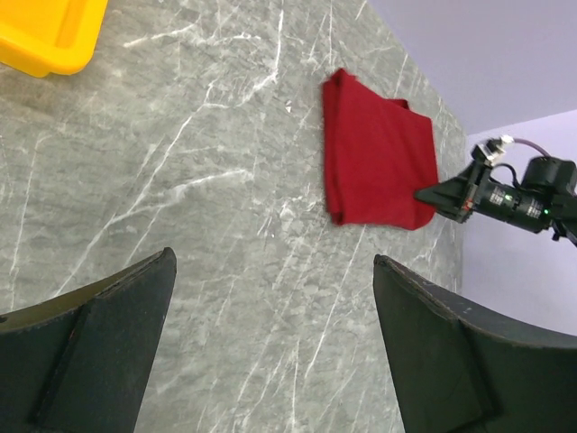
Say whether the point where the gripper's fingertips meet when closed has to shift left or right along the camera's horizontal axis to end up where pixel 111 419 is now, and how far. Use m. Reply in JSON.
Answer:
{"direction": "left", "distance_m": 0.043}

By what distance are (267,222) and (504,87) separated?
26.02 inches

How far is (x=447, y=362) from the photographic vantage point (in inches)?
3.17

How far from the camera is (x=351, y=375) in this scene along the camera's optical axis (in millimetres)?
481

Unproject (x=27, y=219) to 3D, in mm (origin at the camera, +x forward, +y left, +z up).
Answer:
(240, 179, -1)

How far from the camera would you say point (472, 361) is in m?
0.069

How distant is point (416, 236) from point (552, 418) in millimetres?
635

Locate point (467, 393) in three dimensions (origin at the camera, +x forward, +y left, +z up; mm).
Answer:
(71, -37, -36)

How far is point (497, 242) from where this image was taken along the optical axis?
80.0 centimetres

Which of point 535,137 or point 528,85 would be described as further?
point 535,137

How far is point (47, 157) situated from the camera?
0.251 m

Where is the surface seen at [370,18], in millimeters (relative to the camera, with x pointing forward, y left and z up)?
(600, -144, 343)

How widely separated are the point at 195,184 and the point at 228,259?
81 mm

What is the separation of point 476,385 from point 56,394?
8.7 cm

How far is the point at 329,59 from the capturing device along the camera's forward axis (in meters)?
0.505

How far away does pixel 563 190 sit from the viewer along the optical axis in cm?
53.4

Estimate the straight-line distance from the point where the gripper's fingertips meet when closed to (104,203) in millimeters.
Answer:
190

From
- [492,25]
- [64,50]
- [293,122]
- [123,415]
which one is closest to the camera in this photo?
[123,415]

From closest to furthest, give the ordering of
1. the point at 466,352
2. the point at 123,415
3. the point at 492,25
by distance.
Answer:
1. the point at 466,352
2. the point at 123,415
3. the point at 492,25

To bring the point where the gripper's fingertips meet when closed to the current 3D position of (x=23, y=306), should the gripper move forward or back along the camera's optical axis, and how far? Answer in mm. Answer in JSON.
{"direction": "forward", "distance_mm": 86}

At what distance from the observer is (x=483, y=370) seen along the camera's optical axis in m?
0.066

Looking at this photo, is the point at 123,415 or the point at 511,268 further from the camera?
the point at 511,268

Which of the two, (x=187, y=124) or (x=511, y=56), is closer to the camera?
(x=187, y=124)

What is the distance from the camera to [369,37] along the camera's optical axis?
1.935 ft

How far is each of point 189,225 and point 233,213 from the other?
0.053m

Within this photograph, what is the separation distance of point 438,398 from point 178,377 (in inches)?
10.86

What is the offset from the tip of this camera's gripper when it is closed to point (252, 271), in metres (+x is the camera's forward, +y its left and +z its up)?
(0.226, 0.031, -0.038)
